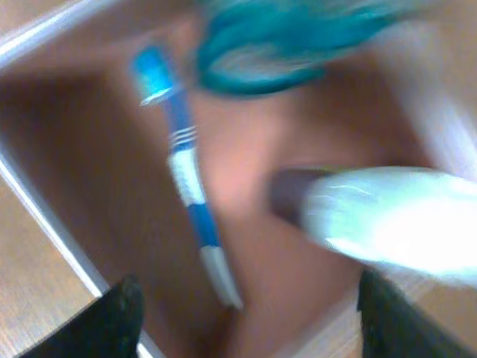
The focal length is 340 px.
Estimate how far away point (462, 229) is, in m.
0.123
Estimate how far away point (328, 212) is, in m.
0.162
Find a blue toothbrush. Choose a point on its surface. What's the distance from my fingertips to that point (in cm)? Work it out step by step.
Where the fingertips would meet: at (236, 293), depth ~ 9.5 cm
Blue toothbrush: at (161, 89), depth ~ 23.7 cm
Ahead = object depth - fingertip depth = 23.7 - 9.5 = 14.2 cm
Right of the fingertips ~ -5.2 cm
Down from the fingertips ~ -8.8 cm
Distance = sqrt(ahead**2 + right**2 + down**2) = sqrt(14.2**2 + (-5.2)**2 + (-8.8)**2) = 17.5 cm
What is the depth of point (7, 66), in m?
0.140
